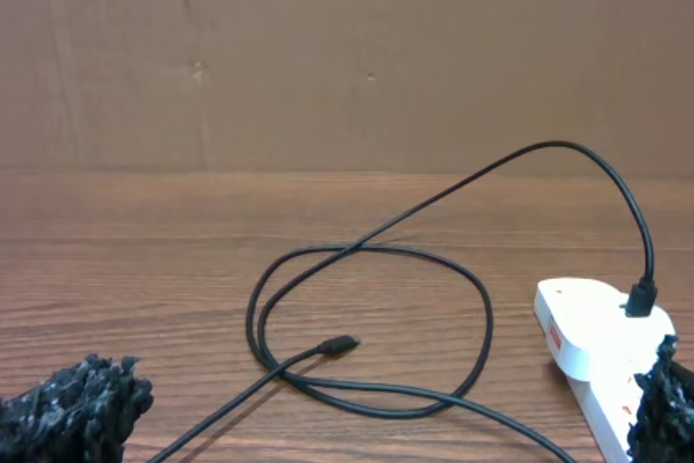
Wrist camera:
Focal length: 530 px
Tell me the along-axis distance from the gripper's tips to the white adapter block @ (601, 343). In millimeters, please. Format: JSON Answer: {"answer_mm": 165}
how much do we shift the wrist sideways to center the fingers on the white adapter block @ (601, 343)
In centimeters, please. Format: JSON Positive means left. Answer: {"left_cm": -11.9}
